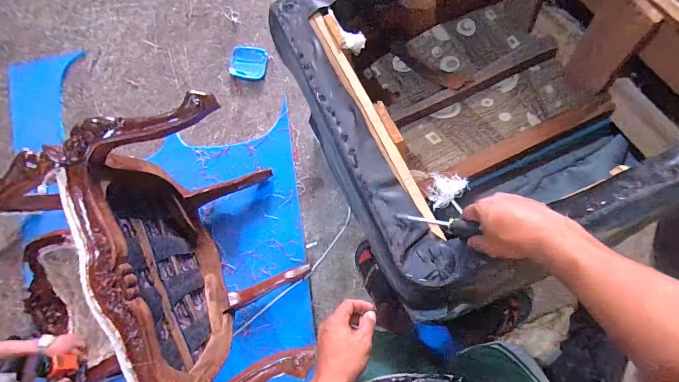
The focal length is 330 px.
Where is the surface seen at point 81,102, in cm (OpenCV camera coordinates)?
(-106.9, -36.7, 138.5)

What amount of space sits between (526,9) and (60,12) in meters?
1.798

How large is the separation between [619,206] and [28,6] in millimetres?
2157

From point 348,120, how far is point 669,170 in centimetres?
47.4

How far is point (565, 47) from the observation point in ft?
2.563

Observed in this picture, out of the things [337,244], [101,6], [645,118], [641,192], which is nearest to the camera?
[641,192]

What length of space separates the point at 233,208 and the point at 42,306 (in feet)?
2.873

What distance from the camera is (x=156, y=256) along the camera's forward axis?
97.3cm

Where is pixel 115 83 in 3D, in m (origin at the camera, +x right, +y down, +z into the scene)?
(-0.948, -0.454, 1.412)

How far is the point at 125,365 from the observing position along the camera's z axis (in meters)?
0.665

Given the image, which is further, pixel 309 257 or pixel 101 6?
pixel 101 6

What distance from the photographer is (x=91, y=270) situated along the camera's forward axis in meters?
0.671

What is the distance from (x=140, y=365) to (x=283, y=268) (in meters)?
0.610

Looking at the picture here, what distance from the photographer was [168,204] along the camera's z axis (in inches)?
43.33

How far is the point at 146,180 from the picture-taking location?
999mm

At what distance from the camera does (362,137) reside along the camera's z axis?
0.595m

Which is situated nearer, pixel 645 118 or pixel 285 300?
pixel 645 118

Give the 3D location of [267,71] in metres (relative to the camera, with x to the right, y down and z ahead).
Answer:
(-0.277, -0.457, 1.278)

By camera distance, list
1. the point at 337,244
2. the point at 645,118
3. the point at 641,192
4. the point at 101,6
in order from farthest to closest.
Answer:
the point at 101,6 → the point at 337,244 → the point at 645,118 → the point at 641,192

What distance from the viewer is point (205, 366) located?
896 millimetres

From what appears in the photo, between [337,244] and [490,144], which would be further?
[337,244]

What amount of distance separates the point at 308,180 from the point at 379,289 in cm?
45.8

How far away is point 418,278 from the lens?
495 mm
